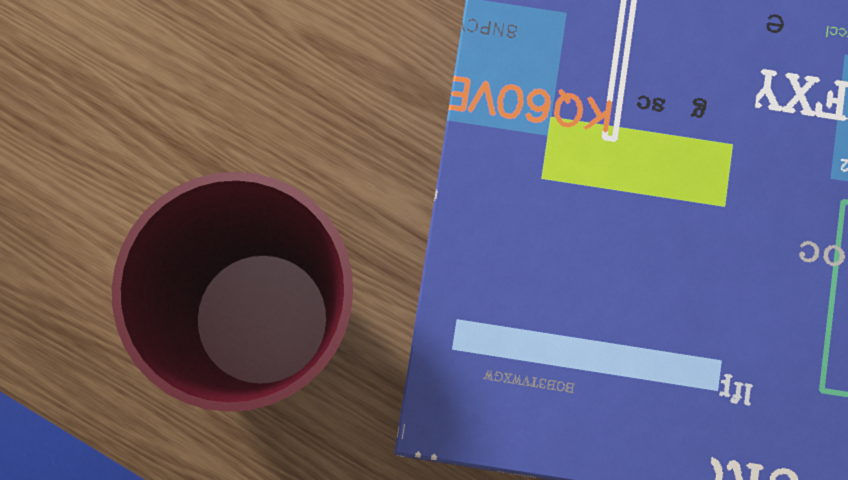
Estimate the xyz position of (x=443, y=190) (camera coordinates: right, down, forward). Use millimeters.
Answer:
(7, -18, 540)

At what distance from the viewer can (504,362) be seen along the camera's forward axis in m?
0.53

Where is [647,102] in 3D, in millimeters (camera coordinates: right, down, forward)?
(82, -50, 545)

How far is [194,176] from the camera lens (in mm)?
596

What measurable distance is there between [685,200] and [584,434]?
0.302 ft

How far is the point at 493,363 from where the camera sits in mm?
530

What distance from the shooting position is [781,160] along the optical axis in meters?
0.54

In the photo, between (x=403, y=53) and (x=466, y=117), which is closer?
(x=466, y=117)

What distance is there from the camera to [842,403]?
0.53 m

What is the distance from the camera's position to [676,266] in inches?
21.07

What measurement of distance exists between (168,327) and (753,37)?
0.785ft

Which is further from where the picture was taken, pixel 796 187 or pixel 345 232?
pixel 345 232

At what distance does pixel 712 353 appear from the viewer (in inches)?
20.88

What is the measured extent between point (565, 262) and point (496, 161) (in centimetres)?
4.4

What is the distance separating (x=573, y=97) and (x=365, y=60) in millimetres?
100

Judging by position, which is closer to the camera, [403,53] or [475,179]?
[475,179]

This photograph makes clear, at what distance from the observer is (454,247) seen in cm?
53.6
